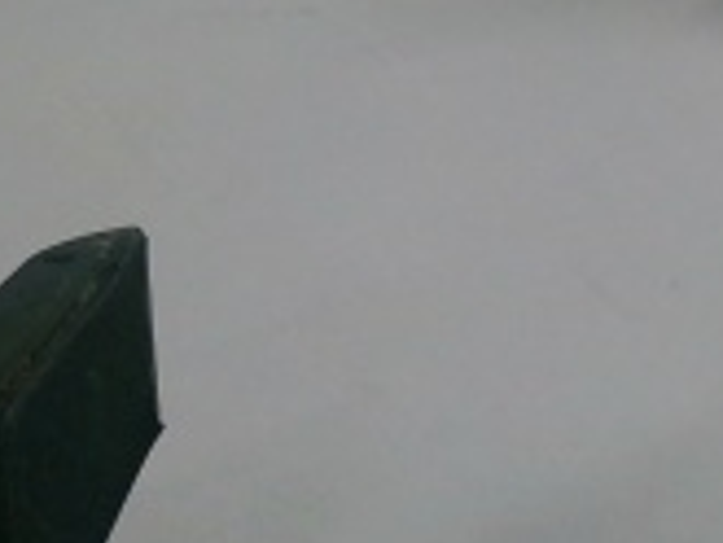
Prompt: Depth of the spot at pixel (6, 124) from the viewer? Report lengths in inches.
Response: 10.6

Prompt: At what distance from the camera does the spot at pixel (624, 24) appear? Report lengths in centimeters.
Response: 31.7

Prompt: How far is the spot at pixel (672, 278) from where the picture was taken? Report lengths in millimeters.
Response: 233

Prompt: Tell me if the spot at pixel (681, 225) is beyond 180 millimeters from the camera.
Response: yes

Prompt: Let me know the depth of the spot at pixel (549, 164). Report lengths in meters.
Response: 0.262

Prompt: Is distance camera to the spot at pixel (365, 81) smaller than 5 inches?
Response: no

